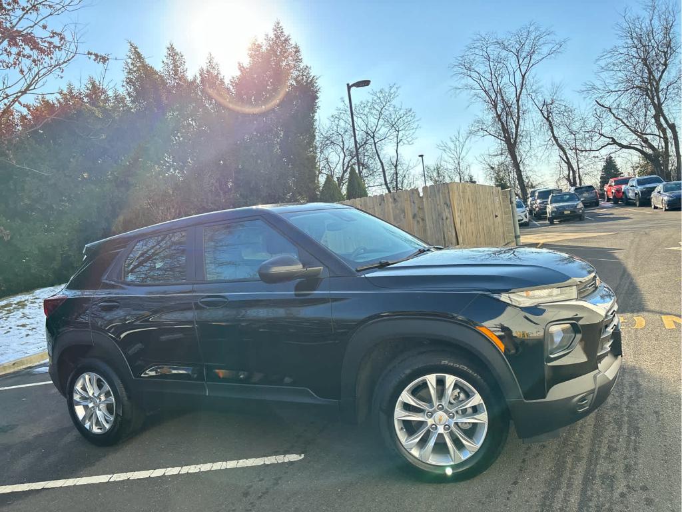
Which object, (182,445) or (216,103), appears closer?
(182,445)

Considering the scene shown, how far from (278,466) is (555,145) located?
172 ft

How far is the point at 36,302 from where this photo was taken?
39.9ft

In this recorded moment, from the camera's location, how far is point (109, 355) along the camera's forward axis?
13.8ft

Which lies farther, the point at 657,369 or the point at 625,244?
the point at 625,244

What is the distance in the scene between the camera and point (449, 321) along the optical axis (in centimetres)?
288

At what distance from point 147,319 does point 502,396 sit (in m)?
2.69

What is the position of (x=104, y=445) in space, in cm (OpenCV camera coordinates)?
(-201, 161, 429)

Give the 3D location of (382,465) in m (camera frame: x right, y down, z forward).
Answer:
(0.28, 1.40, 3.37)

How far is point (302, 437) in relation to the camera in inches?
156

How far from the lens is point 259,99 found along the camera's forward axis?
1845cm

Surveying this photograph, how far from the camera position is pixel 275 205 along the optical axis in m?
4.13

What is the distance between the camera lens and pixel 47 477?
12.7 ft

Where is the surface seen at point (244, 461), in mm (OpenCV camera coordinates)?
(-705, 1495, 3678)

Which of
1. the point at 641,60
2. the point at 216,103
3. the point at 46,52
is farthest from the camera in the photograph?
the point at 641,60

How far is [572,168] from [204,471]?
193 feet

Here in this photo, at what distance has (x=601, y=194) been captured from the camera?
53.7 m

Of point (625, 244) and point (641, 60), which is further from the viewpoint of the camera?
point (641, 60)

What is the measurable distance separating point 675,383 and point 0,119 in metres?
11.3

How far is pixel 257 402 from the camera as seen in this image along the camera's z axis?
11.6ft

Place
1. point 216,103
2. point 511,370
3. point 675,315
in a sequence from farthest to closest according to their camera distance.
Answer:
1. point 216,103
2. point 675,315
3. point 511,370

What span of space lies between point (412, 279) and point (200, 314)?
63.8 inches

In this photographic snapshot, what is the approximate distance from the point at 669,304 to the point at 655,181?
29.6 meters
